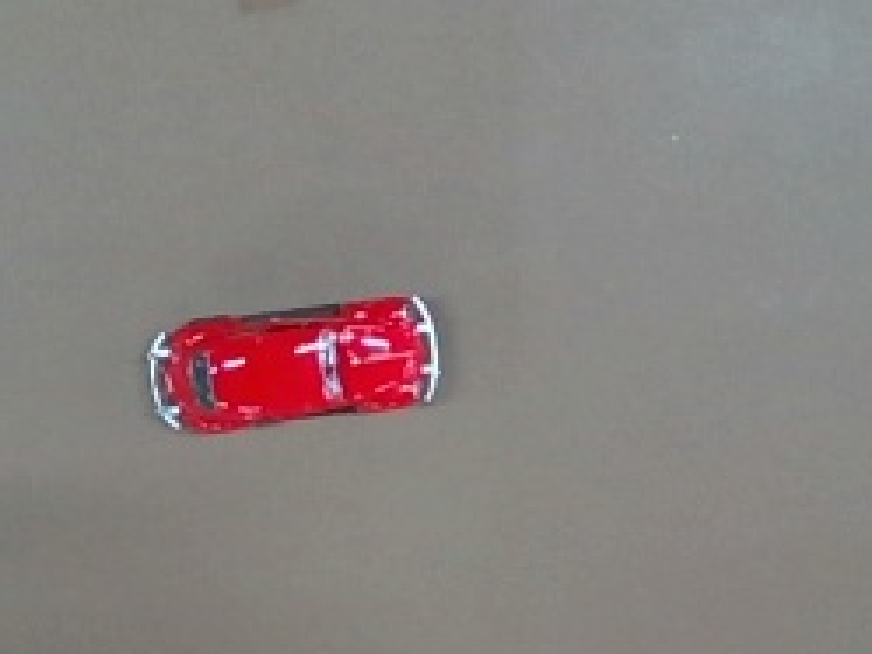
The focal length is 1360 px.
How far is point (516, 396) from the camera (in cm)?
56.9
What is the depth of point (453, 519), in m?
0.580
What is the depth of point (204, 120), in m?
0.547
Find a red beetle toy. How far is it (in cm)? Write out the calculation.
Location: (292, 368)
Edge pixels: (147, 384), (439, 347)
Size in pixels = sqrt((439 - 147)^2 + (384 - 347)^2) = 294 px
Real size: about 12.2 cm
Distance = focal length * real size / size in pixels = 1360 * 12.2 / 294 = 56.4 cm
